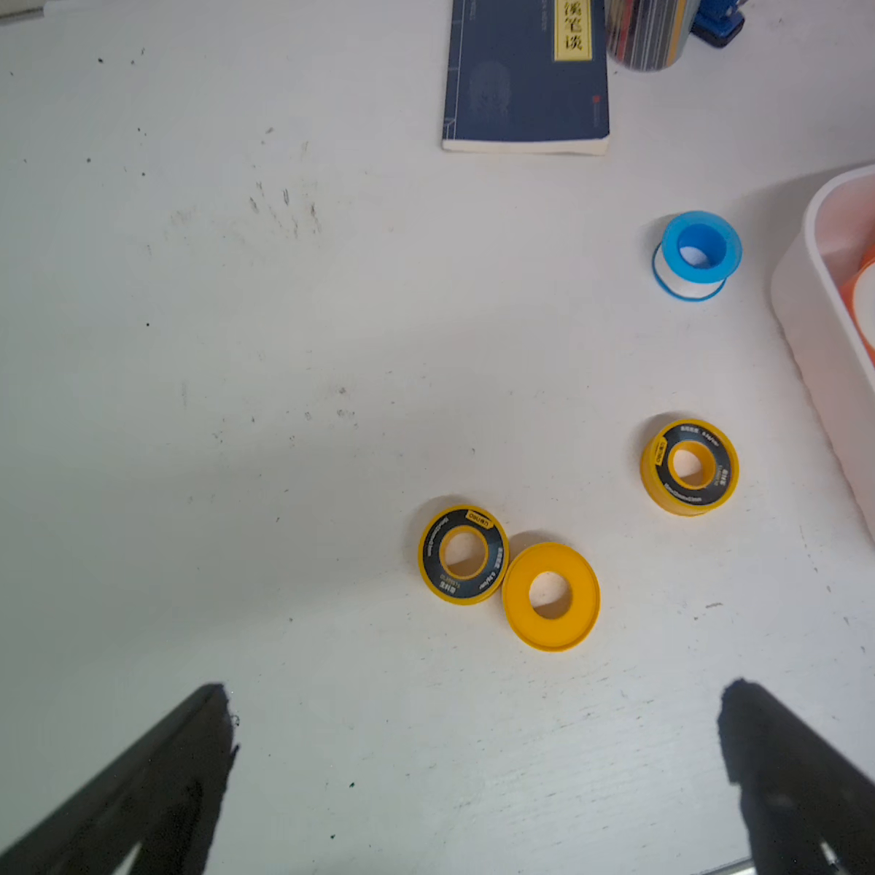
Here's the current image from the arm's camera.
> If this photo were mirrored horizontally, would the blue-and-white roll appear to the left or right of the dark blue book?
Left.
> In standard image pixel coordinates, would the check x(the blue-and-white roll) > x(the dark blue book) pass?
Yes.
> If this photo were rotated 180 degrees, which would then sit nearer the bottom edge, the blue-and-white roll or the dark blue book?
The dark blue book.
